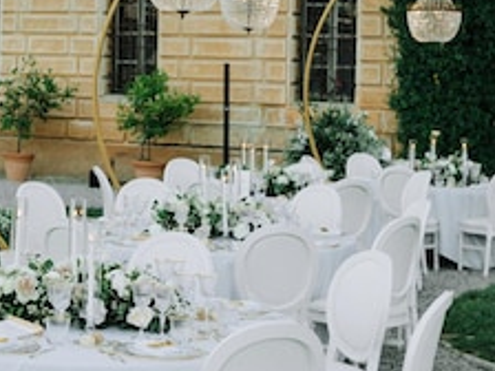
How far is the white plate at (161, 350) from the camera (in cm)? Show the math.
Edges: (125, 348), (207, 351)
True size ≈ 30.9 cm
Size in pixels = √((207 − 125)² + (351 − 348)²) = 82 px
Focal length ≈ 1380 px
Depth = focal length × true size ÷ size in pixels = 1380 × 30.9 ÷ 82 = 520.0 cm
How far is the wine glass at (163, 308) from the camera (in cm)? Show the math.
Edges: (162, 282), (162, 335)
True size ≈ 21.1 cm
Size in pixels = 335 − 282 = 53 px
Depth = focal length × true size ÷ size in pixels = 1380 × 21.1 ÷ 53 = 549.4 cm
